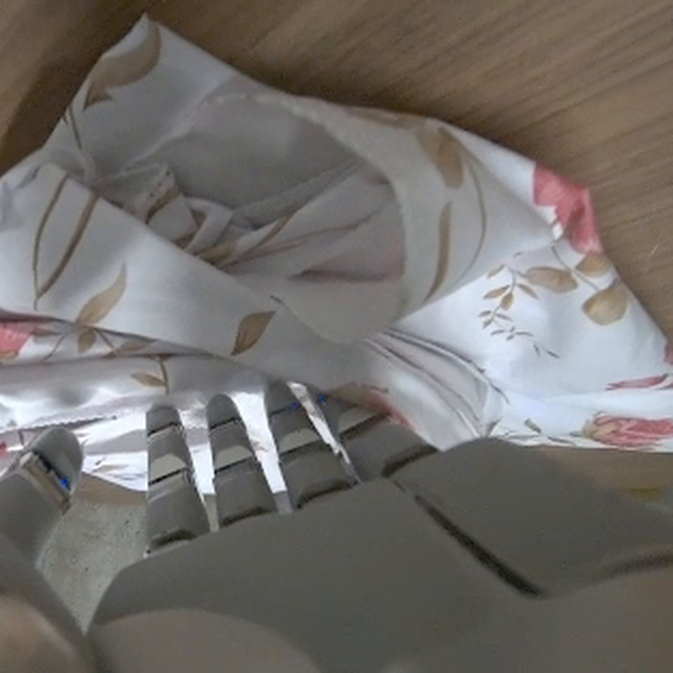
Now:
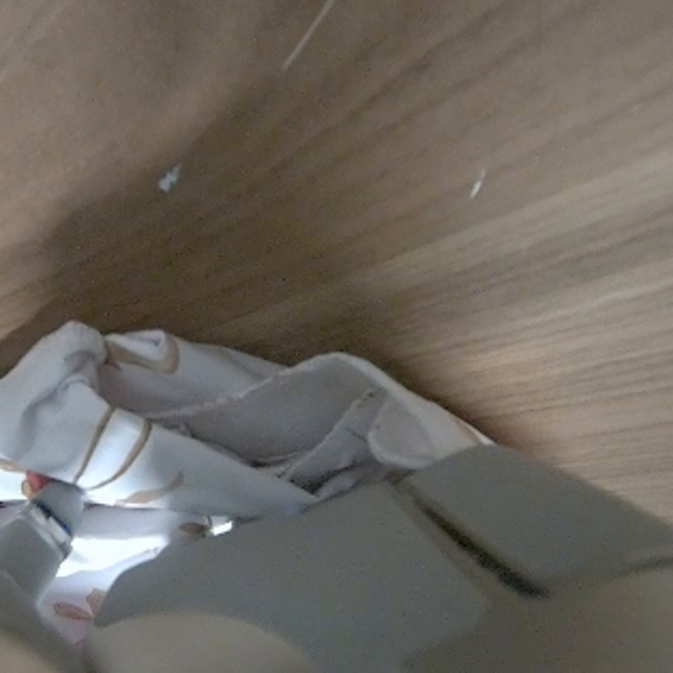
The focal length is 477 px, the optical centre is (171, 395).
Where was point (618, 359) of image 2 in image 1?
[636, 21]
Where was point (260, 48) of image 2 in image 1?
out of view
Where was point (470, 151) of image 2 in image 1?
out of view
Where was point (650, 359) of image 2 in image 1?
[670, 14]
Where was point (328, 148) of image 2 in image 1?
out of view
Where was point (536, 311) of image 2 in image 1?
out of view
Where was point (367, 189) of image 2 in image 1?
out of view
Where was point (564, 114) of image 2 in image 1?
out of view
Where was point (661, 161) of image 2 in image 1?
out of view
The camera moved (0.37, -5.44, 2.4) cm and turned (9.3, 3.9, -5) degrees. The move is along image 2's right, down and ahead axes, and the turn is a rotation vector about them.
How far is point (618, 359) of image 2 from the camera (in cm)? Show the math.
In image 1: (636, 21)
Lens distortion: small, but non-square pixels can throw off triangulation
Depth by eye ≈ 13.8 cm
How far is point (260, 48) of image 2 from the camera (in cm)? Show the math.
In image 1: out of view, so can't triangulate
Depth by eye ≈ 9.1 cm
